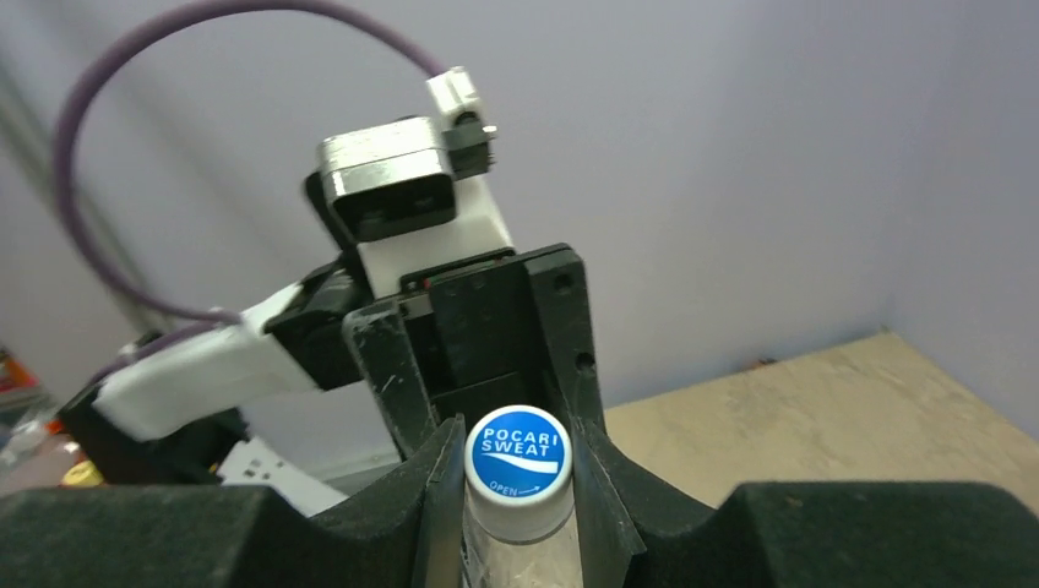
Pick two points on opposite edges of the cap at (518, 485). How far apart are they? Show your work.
Real size ≈ 3.7 cm
Edge pixels: (516, 405), (520, 543)
Size in the image = √((520 − 516)² + (543 − 405)²) = 138 px
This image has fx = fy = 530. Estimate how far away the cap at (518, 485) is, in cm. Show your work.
Distance = focal length × real size ÷ size in the image = 530 × 3.7 ÷ 138 = 14.2 cm
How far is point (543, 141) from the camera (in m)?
0.629
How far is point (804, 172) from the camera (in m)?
0.707
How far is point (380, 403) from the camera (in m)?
0.203
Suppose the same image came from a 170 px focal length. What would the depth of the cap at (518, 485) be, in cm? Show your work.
Distance = focal length × real size ÷ size in the image = 170 × 3.7 ÷ 138 = 4.6 cm
